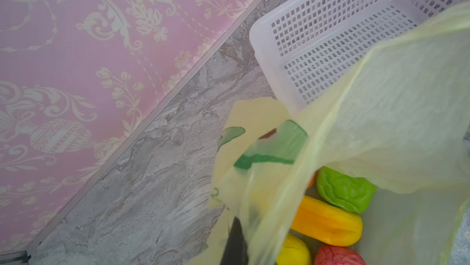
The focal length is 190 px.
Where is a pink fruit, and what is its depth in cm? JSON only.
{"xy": [337, 262], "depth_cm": 23.3}
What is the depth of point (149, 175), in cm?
42.0
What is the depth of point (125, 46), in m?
0.376
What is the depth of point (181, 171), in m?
0.401
